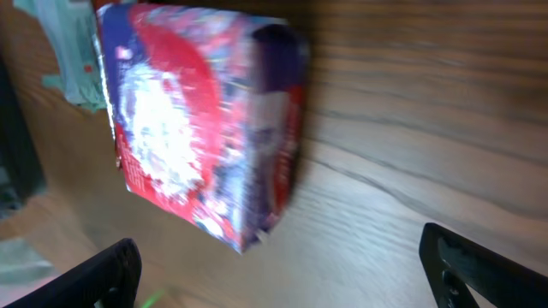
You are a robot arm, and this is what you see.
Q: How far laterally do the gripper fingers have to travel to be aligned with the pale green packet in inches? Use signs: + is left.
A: 6.0
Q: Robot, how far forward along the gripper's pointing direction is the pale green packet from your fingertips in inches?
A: 5.9
